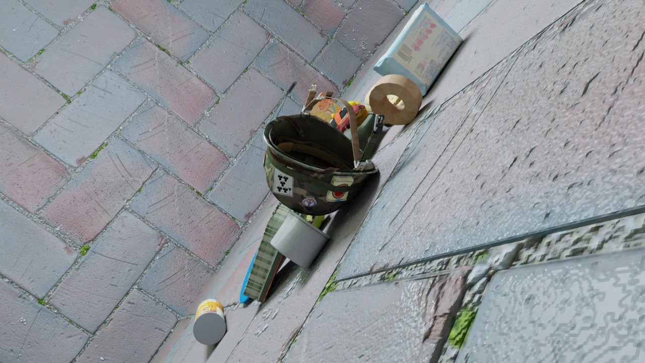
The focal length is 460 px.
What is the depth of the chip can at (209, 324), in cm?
117.8
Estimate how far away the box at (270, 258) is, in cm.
93.1
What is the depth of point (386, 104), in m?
0.836
